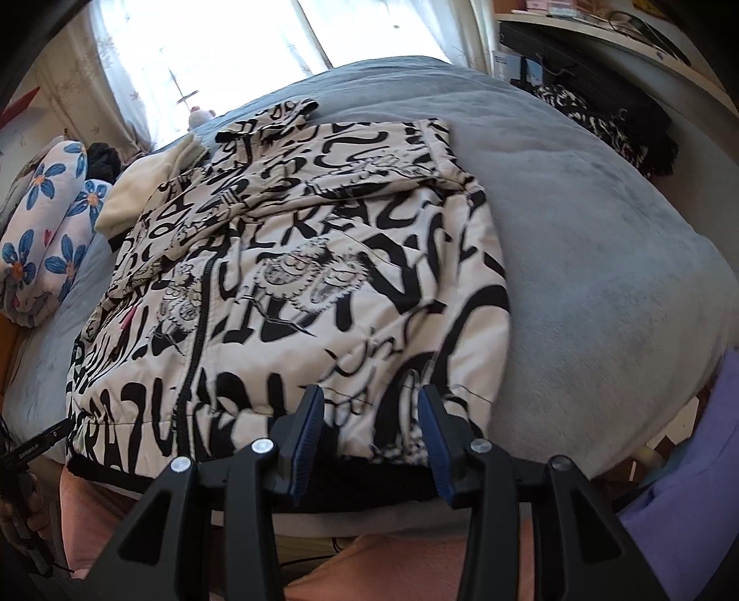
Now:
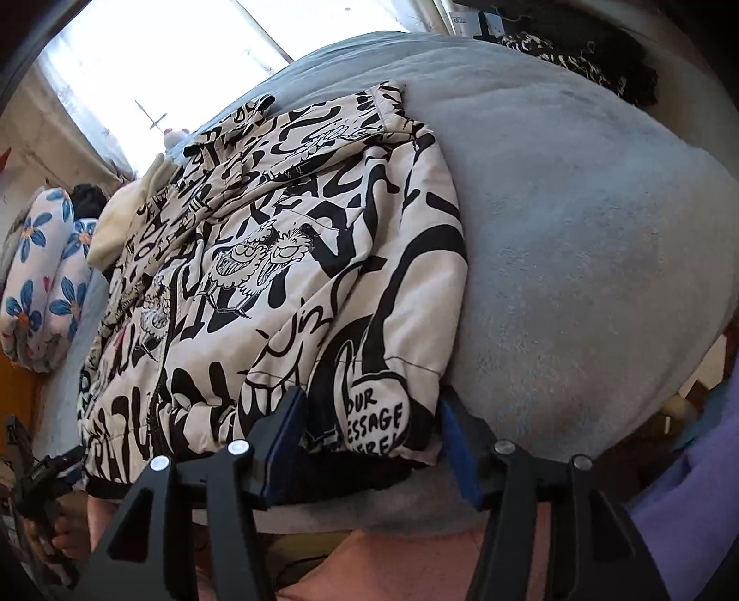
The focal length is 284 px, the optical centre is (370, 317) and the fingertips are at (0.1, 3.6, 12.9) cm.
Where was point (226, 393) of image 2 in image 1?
[281, 403]
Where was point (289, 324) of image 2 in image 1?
[361, 349]
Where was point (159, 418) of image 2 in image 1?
[195, 418]
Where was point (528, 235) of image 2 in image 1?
[559, 306]
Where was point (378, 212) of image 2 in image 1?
[440, 261]
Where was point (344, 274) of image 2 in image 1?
[414, 314]
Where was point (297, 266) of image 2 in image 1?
[360, 294]
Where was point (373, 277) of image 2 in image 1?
[435, 319]
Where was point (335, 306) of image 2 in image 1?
[406, 340]
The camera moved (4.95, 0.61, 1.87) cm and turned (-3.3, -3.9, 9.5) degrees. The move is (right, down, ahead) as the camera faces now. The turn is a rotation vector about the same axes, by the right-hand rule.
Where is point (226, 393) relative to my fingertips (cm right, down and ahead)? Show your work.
Match in image 1: (281, 403)
Lens distortion: too large to triangulate
Estimated depth: about 14.1 cm
Right of the camera: about -8.1 cm
Down from the camera: about 4.2 cm
Offset = (right, down, depth) - fingertips = (-8.1, 4.2, 14.1) - (0.1, 3.6, 12.9) = (-8.2, 0.6, 1.2) cm
Would the fingertips close on that exact spot? no
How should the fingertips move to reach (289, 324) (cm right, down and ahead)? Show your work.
Match in image 1: (361, 349)
Lens distortion: small
Without the rotation = (361, 349) rotated by (3.3, 3.9, -9.5) degrees = (384, 332)
Parallax in x = 384 - 289 = 95 px
Pixels from centre = 384 - 370 = 14 px
Depth = (focal length * move right - pixels from centre * move ahead) / parallax = (284 * 4.95 - 14 * 1.87) / 95 = (1405.8 - 26.18) / 95 = 1379.62 / 95 = 14.5 cm
Right of the camera: about -4.3 cm
Down from the camera: about 0.3 cm
Offset = (right, down, depth) - fingertips = (-4.3, 0.3, 14.5) - (0.1, 3.6, 12.9) = (-4.4, -3.3, 1.6) cm
Would the fingertips close on that exact spot? no
